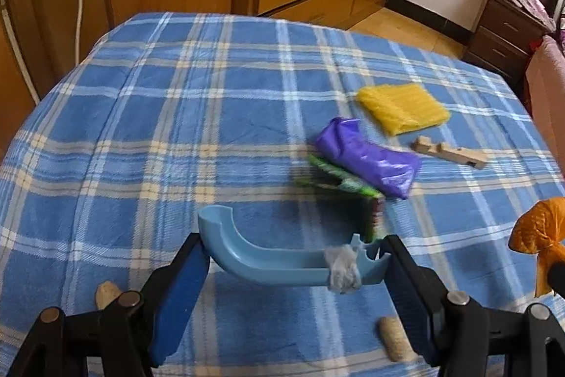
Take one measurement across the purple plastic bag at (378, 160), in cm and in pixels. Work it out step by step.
Actual span ~ 7.3 cm
Edges: (324, 128), (412, 181)
Apparent span = sqrt((412 - 324)**2 + (181 - 128)**2) = 103 px
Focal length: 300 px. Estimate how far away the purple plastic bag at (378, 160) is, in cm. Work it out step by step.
Distance from the camera = focal length * actual span / apparent span = 300 * 7.3 / 103 = 21.3 cm
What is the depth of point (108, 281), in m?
0.133
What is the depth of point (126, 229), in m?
0.162
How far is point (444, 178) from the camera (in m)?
0.230
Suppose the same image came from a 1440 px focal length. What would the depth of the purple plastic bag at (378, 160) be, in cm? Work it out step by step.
Distance from the camera = focal length * actual span / apparent span = 1440 * 7.3 / 103 = 102.1 cm
